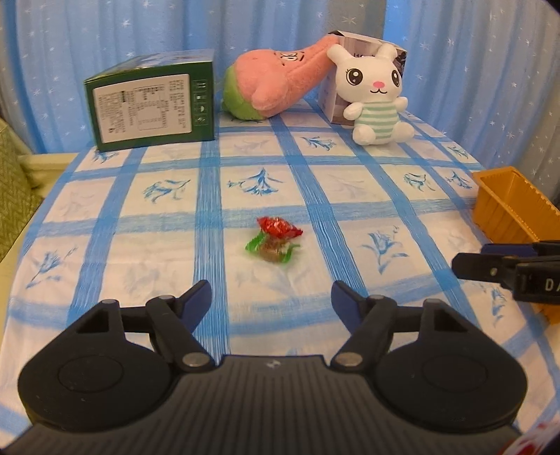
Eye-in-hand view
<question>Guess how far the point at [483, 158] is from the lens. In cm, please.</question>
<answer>~74.2 centimeters.</answer>
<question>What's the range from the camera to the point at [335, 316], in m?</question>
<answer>~0.198 meters.</answer>
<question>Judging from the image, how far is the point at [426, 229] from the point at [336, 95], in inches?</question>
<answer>~11.9 inches.</answer>
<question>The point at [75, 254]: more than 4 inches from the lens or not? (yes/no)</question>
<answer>Yes.</answer>
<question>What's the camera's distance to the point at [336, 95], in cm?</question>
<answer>~44.0 centimeters.</answer>
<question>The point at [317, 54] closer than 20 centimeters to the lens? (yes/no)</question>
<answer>No.</answer>
